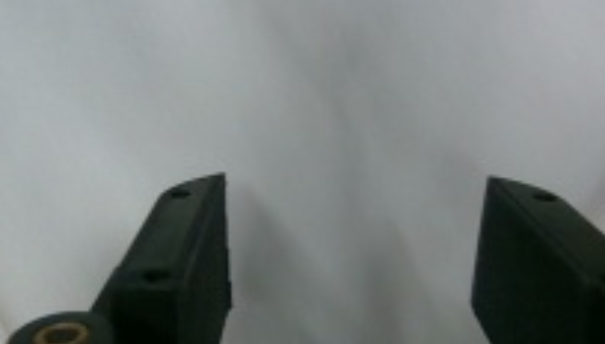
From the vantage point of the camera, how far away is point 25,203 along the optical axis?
13.9 cm

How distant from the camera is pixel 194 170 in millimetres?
140

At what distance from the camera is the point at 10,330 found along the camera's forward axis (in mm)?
125

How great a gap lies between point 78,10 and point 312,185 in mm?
77

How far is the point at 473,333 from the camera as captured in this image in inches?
4.81

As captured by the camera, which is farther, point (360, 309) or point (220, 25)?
point (220, 25)

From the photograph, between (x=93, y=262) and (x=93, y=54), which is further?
(x=93, y=54)

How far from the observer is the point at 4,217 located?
13.7cm

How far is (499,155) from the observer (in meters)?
0.138

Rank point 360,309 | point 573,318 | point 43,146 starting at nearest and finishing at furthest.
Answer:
point 573,318 → point 360,309 → point 43,146

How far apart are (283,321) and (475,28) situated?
0.083m

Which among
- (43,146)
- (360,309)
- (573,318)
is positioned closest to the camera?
(573,318)

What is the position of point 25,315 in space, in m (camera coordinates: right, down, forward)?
(-0.056, 0.029, 0.126)

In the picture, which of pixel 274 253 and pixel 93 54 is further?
pixel 93 54

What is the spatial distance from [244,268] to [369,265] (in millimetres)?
25

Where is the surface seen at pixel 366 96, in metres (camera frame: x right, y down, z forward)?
(0.014, -0.017, 0.147)

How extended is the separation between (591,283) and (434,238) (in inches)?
2.39

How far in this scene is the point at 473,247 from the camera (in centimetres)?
13.0

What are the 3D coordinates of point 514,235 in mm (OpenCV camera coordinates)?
(29, 9, 88)

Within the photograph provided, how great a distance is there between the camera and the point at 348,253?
0.130 metres

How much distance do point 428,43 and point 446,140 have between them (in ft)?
0.087

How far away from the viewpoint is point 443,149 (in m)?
0.140

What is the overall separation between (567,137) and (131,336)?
0.105 m
